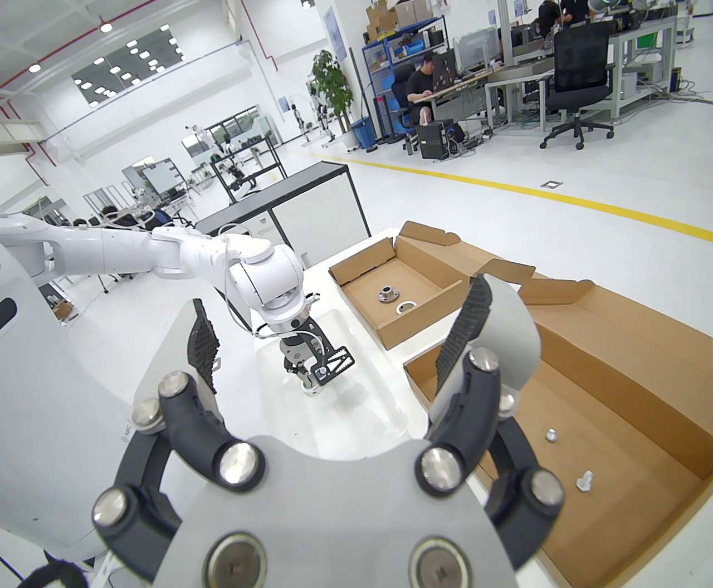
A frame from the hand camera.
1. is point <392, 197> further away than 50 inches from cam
Yep.
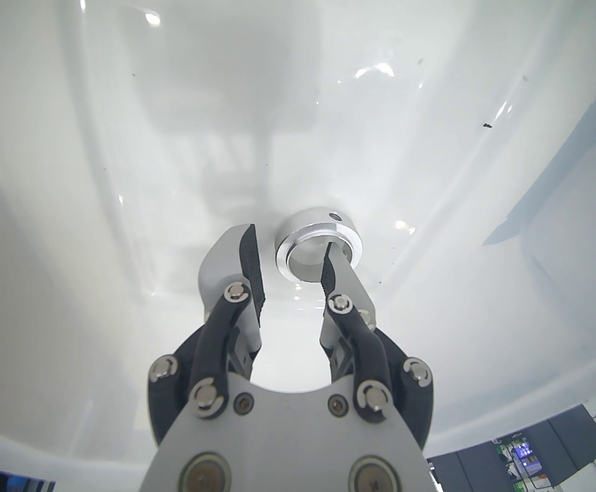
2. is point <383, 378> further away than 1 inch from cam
Yep.
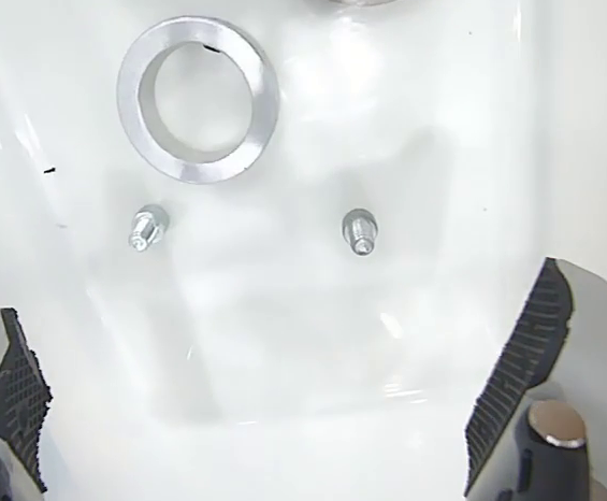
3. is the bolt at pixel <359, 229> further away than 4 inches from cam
Yep.
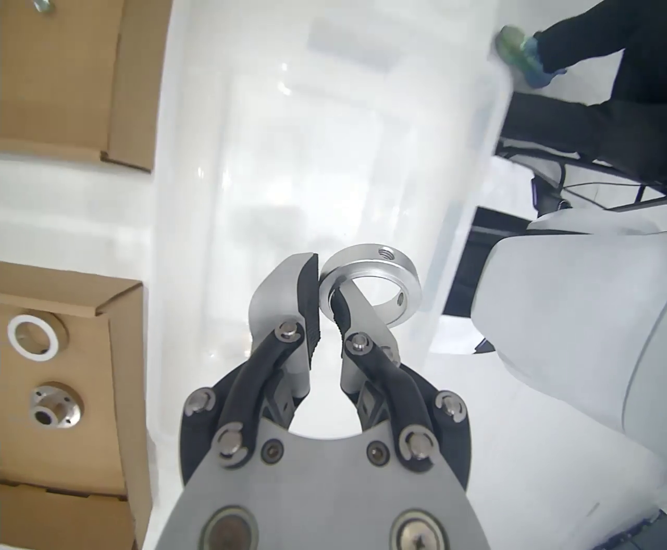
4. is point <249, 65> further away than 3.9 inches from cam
Yep.
